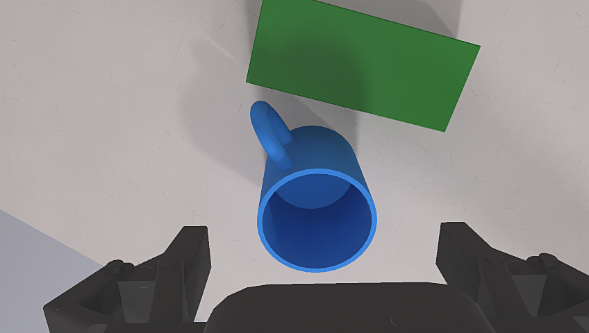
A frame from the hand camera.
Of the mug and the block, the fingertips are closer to the block.
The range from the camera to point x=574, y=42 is 10.5 inches.
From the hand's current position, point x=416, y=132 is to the right.
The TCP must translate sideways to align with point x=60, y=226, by 7.6 inches left.
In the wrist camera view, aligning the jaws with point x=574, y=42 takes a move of 6.9 inches right and 2.3 inches up.
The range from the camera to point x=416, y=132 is 11.4 inches.
